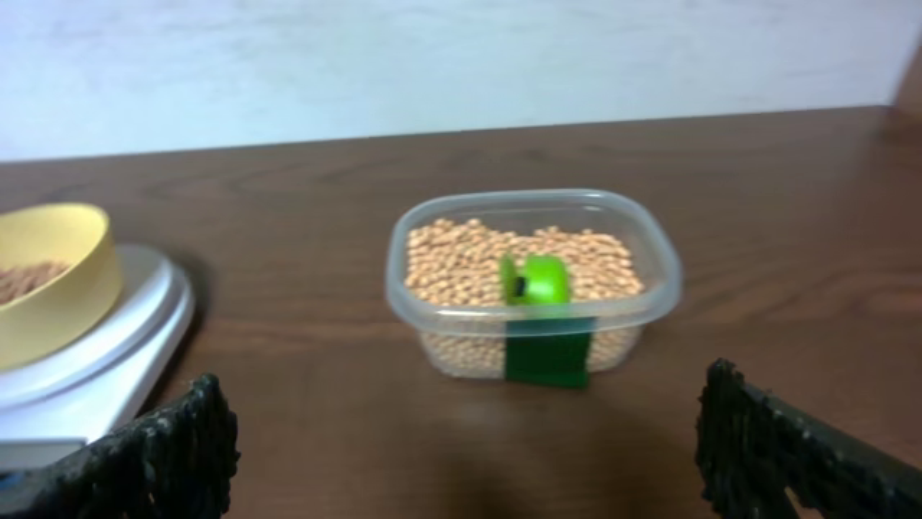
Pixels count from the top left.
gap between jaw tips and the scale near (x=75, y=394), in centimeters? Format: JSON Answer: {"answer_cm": 27.9}
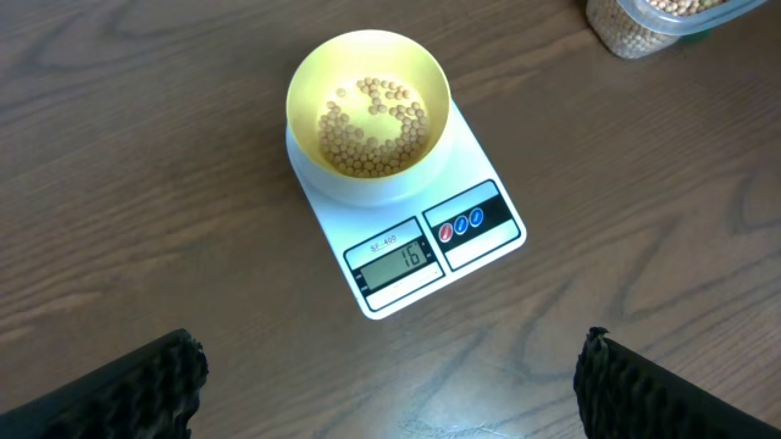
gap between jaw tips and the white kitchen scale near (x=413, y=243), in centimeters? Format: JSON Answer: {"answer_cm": 23.2}
